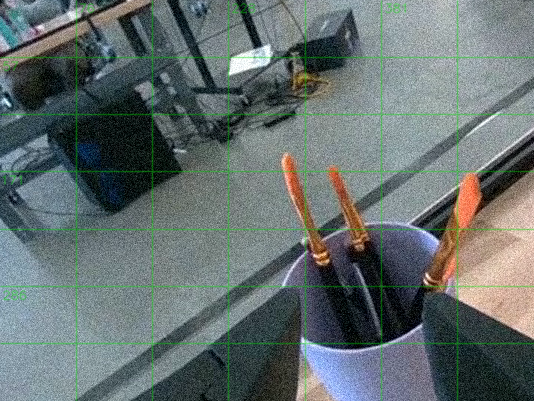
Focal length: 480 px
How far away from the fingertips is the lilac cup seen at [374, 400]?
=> 113 millimeters.
